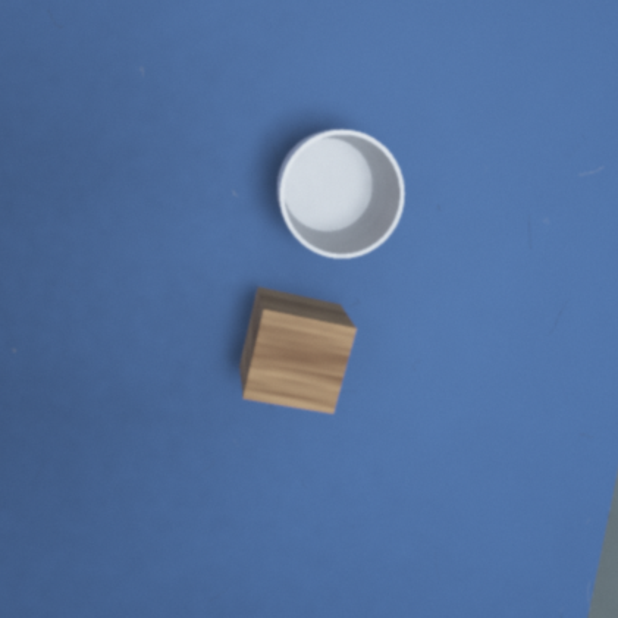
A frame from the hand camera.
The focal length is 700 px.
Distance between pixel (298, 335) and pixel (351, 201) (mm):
68 mm
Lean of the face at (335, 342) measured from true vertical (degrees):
90 degrees
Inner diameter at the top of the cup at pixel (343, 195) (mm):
47 mm
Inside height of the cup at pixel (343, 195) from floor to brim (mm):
40 mm
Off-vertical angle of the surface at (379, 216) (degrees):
4 degrees
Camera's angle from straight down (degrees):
17 degrees
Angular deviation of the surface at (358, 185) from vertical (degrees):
90 degrees
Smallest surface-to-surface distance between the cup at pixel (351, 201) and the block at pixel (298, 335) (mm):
28 mm
